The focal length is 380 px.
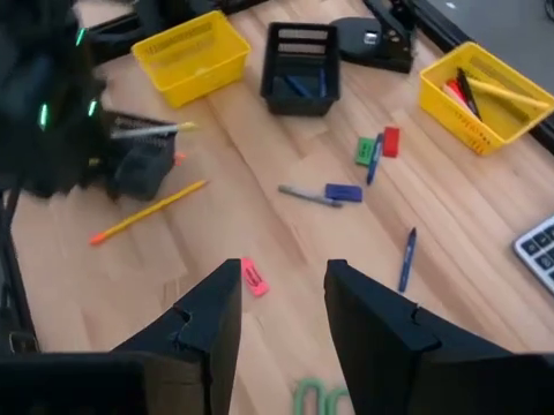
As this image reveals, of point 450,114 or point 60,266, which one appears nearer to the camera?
point 60,266

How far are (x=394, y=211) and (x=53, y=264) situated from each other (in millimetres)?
453

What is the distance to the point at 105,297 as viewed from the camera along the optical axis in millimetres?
450

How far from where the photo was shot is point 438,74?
56.8 cm

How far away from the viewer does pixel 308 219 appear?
50.3 centimetres

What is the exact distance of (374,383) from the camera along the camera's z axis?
0.251 feet

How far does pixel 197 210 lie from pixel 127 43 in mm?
342

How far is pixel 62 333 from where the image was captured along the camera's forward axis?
430 mm

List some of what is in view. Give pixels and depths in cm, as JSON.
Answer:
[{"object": "blue pen", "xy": [407, 256], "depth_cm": 47.9}]

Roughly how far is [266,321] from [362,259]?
0.143m

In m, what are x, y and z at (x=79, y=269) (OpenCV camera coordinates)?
(-0.255, 0.080, 0.466)

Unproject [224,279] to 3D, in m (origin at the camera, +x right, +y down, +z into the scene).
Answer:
(-0.013, 0.017, 0.088)

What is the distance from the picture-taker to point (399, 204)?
1.693ft

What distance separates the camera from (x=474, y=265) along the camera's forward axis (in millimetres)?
479

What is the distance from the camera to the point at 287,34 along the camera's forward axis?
1.982 ft

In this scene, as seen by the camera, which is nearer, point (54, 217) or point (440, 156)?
point (54, 217)

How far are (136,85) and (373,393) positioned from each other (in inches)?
24.89

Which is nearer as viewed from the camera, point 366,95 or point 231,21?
point 366,95
